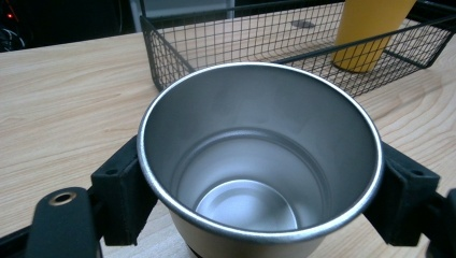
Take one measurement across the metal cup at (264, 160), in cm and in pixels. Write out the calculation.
Real size ≈ 6.5 cm
Edges: (140, 160), (382, 160)
Apparent size = 382 - 140 = 242 px
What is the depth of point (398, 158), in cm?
6.9
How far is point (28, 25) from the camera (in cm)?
144.1
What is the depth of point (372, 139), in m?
0.070
